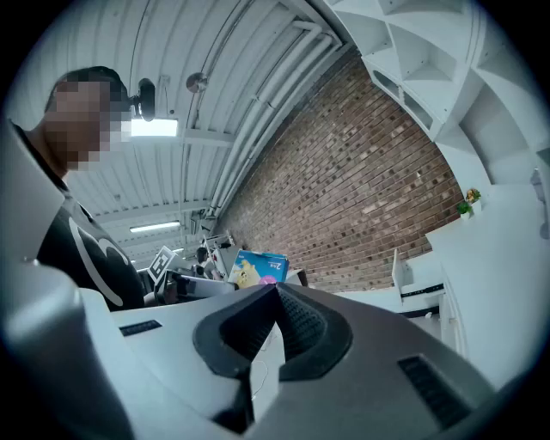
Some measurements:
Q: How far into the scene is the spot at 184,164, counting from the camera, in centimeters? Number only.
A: 192.7
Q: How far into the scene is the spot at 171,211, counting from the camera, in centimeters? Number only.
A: 272.9
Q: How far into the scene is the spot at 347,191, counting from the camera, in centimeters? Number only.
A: 108.5
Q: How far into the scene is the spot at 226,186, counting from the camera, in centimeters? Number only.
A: 242.0
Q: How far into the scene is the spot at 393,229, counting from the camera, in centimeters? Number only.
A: 83.2
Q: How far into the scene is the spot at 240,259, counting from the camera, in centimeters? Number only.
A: 21.1
